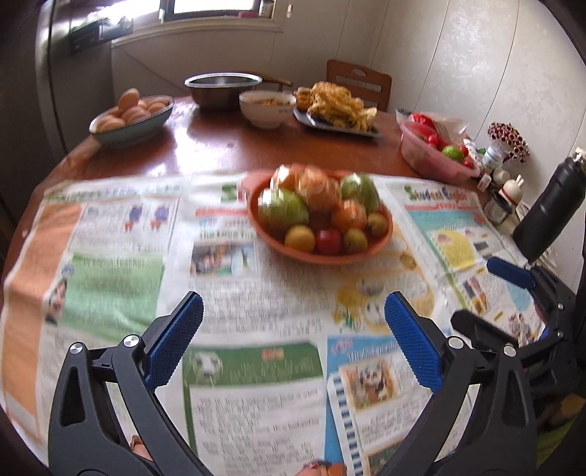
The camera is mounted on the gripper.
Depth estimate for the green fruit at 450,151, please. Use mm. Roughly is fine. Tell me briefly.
Around 344 millimetres.
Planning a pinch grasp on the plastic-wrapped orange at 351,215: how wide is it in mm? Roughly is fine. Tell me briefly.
Roughly 36 millimetres.
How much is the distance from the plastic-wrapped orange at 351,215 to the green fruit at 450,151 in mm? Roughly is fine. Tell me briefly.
~322 millimetres
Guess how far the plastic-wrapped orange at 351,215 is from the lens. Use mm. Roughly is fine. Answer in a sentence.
It's about 213 millimetres away.
